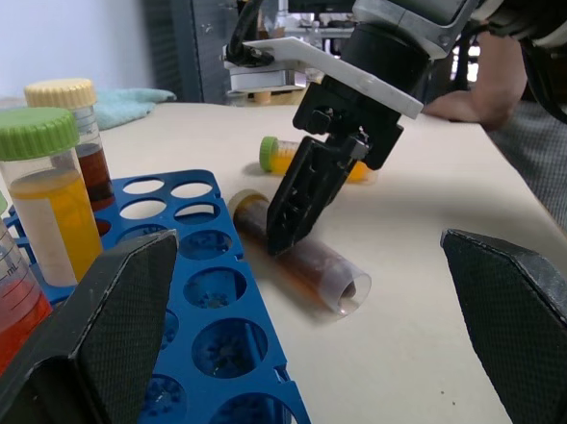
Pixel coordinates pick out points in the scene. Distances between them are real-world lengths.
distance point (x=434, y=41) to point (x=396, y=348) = 156 mm
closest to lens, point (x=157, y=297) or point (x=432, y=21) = point (x=157, y=297)
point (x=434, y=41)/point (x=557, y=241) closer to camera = point (x=434, y=41)
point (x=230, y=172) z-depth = 386 mm
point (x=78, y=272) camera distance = 182 mm
